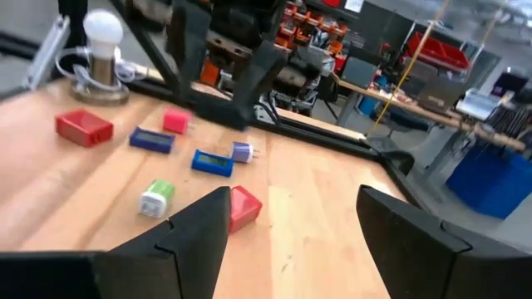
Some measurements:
**Question:** So how far away from us is the red charger block at <80, 127> in this picture? Report lengths in centimetres.
**Answer:** 36.4 cm.

**Question:** left or right for the red charger block at <80, 127>
**Answer:** Left.

